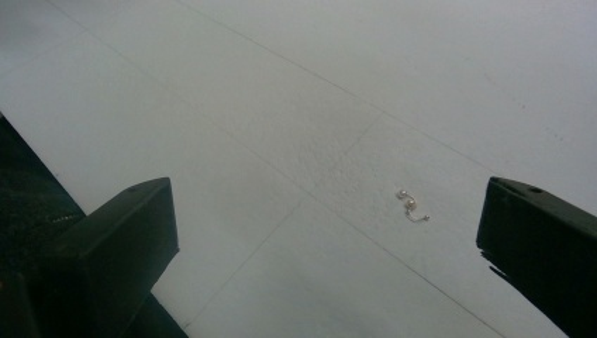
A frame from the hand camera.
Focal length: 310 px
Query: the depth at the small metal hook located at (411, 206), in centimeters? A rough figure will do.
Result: Around 20 centimetres
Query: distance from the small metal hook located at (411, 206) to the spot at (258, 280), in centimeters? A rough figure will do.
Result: Around 11 centimetres
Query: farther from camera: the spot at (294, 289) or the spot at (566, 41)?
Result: The spot at (566, 41)
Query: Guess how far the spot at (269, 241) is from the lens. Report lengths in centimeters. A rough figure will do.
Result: Around 19 centimetres
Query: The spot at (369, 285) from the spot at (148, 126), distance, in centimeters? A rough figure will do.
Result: Around 20 centimetres
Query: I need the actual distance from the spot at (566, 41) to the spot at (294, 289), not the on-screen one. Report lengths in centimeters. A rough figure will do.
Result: Around 32 centimetres
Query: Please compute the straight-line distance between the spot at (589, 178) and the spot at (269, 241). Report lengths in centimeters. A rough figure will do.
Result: Around 22 centimetres
